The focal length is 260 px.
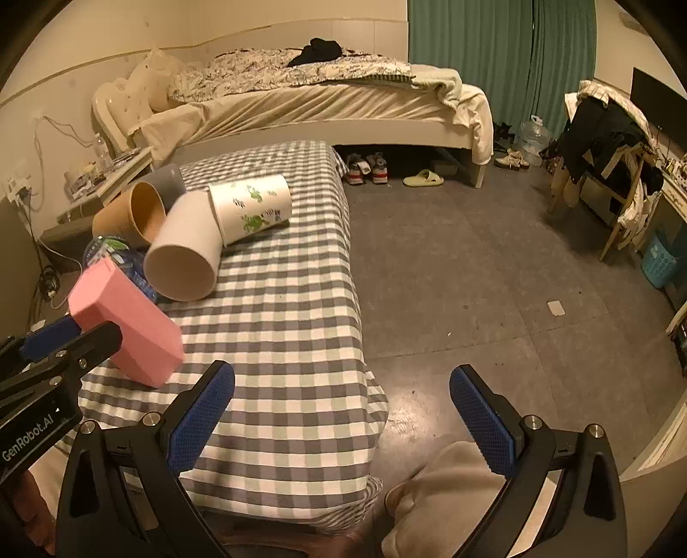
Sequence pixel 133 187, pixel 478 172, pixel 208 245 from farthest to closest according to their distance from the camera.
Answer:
pixel 478 172, pixel 133 187, pixel 208 245

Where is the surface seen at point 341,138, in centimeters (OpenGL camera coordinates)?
(-1.1, 72.4, -113.5)

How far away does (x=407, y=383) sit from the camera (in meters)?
0.680

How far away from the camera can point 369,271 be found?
95.0cm

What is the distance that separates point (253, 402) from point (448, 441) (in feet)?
1.996

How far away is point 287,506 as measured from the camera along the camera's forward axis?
11.8cm

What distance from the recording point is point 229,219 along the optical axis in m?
0.233

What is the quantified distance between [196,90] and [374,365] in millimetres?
1657

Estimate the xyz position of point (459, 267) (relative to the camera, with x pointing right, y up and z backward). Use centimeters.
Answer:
(44.7, 8.1, -95.3)

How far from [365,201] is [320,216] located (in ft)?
3.349

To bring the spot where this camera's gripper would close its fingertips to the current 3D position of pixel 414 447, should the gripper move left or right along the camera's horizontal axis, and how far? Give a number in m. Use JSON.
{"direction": "right", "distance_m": 0.178}

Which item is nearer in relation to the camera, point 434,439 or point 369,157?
point 434,439

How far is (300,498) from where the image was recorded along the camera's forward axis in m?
0.122

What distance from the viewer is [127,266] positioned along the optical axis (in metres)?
0.179

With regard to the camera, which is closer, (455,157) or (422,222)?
(422,222)

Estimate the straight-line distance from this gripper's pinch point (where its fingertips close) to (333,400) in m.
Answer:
0.053

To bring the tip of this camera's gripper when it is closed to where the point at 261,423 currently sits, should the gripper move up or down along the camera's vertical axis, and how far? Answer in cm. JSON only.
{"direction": "down", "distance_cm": 5.4}

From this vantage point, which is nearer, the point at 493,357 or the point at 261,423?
the point at 261,423

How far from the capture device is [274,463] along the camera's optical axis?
0.449ft

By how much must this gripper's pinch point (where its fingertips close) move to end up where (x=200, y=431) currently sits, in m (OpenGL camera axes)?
(-0.051, -0.014, 0.056)

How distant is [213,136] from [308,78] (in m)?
0.548

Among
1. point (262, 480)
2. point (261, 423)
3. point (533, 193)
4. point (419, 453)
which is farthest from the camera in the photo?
point (533, 193)

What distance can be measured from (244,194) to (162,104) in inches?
66.51

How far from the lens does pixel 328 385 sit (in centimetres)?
17.3

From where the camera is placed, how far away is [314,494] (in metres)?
0.124

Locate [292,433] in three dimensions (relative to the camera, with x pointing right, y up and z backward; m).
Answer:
(-0.033, -0.094, -0.151)

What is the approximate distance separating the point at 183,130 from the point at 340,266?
4.434ft
